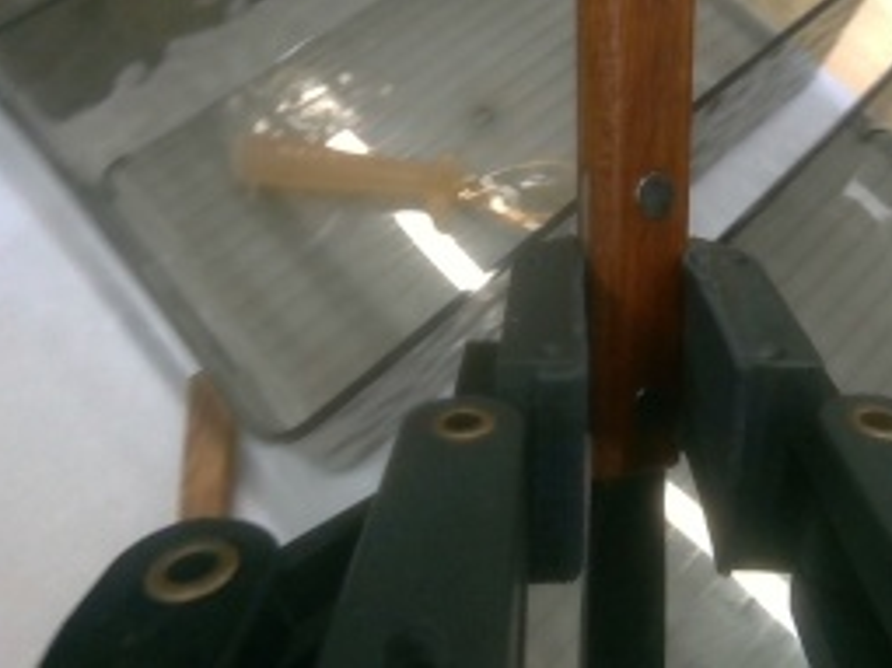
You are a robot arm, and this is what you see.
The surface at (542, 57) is 0 mm above the table.
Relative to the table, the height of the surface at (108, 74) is 40 mm.
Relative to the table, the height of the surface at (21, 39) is 70 mm.
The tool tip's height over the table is 159 mm.
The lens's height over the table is 264 mm.
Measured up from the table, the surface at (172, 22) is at 44 mm.
